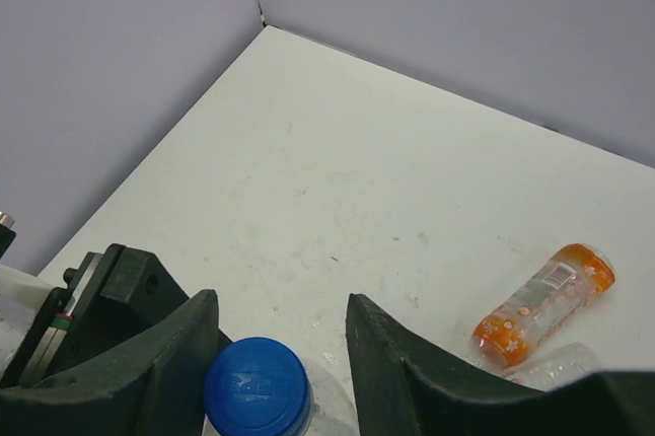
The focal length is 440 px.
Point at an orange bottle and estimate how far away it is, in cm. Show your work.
Pixel: (575, 276)
Edge pixels: (484, 354), (601, 254)
Size in the image = √((601 − 484)² + (354 − 254)²) = 154 px
Actual size ≈ 18.5 cm
Depth = focal length × actual size ÷ size in the image = 440 × 18.5 ÷ 154 = 52.9 cm
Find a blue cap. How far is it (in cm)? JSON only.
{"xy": [256, 384], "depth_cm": 11.7}
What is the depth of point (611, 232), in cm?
58.3
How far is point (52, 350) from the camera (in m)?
0.144
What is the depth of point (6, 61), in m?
0.537
